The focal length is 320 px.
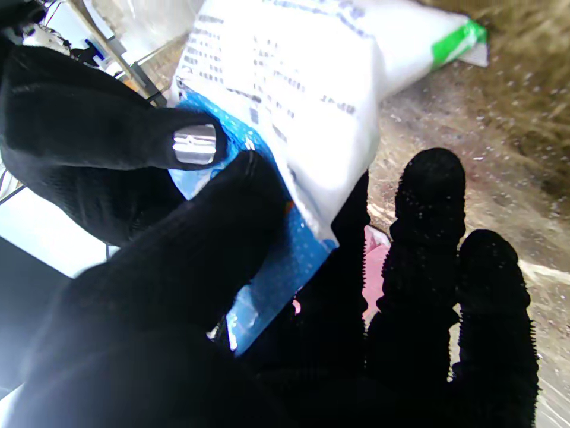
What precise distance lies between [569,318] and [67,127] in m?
0.205

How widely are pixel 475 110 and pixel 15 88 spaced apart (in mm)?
164

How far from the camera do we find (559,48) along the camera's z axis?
0.065 meters

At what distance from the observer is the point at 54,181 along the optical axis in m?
0.147

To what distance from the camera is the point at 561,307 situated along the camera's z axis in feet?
0.393

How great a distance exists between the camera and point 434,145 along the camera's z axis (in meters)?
0.118

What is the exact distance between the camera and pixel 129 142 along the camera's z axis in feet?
0.389

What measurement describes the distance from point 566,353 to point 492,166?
4.25 inches

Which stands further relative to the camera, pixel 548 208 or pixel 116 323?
pixel 548 208

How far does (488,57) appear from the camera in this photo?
7.9 cm

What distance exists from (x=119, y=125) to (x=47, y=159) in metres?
0.037

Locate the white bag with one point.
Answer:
(300, 88)

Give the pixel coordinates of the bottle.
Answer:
(374, 267)

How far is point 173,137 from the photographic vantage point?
0.371 ft

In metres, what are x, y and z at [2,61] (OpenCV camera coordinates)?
(-0.125, -0.067, 0.150)

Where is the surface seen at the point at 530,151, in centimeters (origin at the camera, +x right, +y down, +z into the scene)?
(6.9, -1.8, 8.6)

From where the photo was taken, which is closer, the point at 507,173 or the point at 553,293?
the point at 507,173

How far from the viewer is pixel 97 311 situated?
2.18 inches
